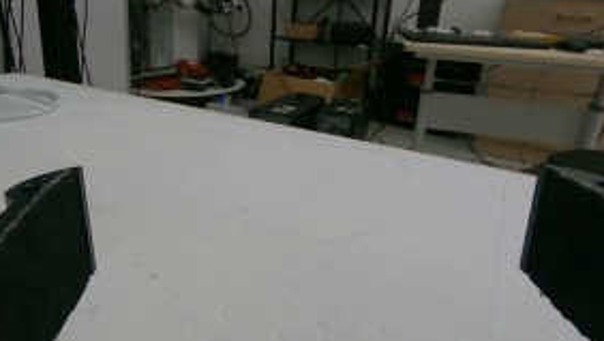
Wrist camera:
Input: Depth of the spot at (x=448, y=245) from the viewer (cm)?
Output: about 28.1 cm
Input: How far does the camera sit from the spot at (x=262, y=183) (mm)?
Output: about 343 mm
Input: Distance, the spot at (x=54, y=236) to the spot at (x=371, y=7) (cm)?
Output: about 333.7 cm
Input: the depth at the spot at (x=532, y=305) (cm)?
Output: about 23.2 cm
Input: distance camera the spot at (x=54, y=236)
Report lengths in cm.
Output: about 7.2 cm
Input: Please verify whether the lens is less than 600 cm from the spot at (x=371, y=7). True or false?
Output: true
